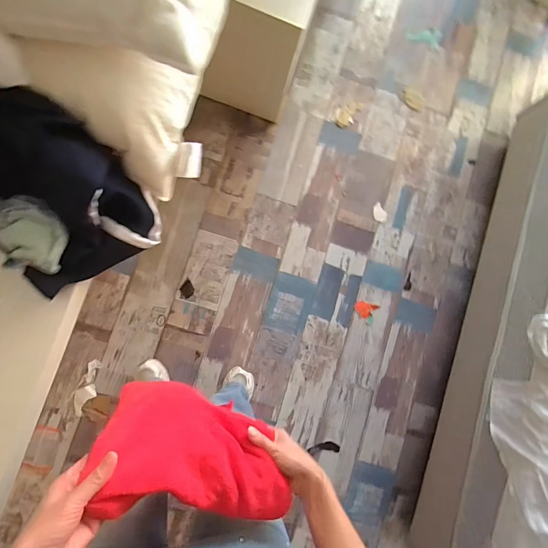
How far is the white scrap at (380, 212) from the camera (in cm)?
137.7
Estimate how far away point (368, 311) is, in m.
1.338
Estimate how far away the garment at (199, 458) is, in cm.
46.7
